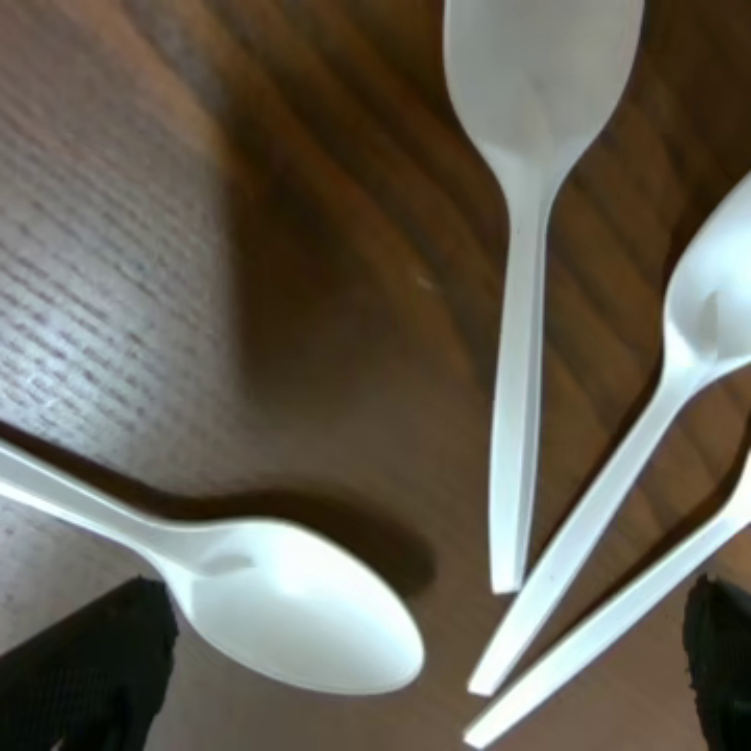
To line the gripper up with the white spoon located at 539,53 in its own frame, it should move 2 cm right and 7 cm up.
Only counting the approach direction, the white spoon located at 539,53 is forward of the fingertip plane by 7 cm.
